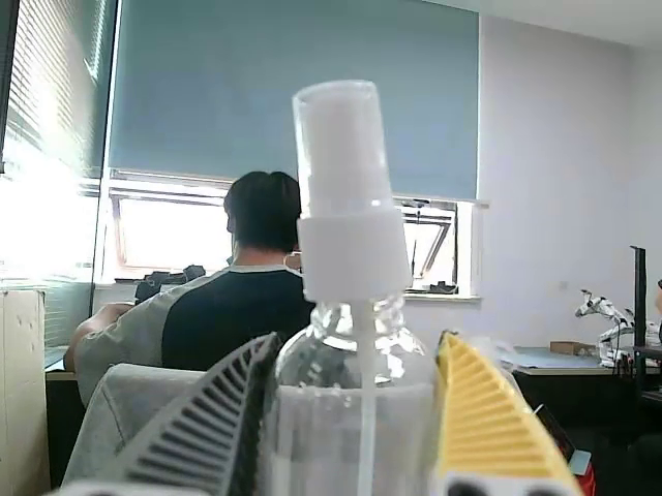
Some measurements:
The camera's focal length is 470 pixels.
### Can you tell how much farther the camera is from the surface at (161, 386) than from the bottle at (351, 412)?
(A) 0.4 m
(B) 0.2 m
A

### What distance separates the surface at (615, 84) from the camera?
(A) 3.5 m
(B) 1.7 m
A

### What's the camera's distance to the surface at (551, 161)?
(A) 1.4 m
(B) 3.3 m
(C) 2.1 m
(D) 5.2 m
B

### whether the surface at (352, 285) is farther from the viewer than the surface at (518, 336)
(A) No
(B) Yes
A

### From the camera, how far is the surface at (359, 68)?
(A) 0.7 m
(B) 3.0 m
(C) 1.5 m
B

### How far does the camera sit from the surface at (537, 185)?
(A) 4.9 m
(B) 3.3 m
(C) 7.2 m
B

